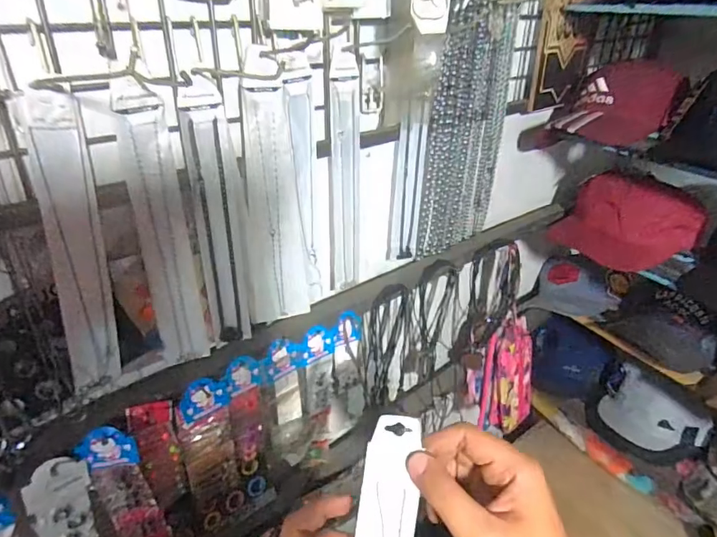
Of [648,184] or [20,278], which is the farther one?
[648,184]

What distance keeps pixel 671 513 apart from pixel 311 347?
97.4 centimetres

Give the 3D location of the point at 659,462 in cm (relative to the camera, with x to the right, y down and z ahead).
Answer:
(56.1, 36.2, 88.2)

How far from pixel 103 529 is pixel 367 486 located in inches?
11.97

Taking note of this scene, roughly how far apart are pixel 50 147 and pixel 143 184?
2.74 inches

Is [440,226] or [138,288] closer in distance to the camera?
[138,288]

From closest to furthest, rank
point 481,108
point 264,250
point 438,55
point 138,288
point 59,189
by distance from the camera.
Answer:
point 59,189 < point 138,288 < point 264,250 < point 438,55 < point 481,108

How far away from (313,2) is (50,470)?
18.28 inches

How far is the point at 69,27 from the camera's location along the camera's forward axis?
0.34 meters

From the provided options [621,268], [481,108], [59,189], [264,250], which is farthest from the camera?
[621,268]

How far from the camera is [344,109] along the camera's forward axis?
505 mm

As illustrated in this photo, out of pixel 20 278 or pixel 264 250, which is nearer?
pixel 20 278

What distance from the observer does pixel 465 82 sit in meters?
0.60

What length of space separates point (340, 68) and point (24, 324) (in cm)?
37.0

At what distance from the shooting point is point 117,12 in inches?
13.71

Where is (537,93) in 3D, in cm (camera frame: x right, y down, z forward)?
(27.7, -27.2, 73.2)

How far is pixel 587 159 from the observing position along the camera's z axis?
37.62 inches

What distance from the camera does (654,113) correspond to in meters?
0.70

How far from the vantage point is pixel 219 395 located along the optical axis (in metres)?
0.49

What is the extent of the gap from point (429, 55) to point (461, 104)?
97 mm

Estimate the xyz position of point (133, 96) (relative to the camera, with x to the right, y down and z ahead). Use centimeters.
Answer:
(-17.3, -13.2, 36.3)

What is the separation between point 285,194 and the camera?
482 mm

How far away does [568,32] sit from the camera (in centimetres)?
71.9
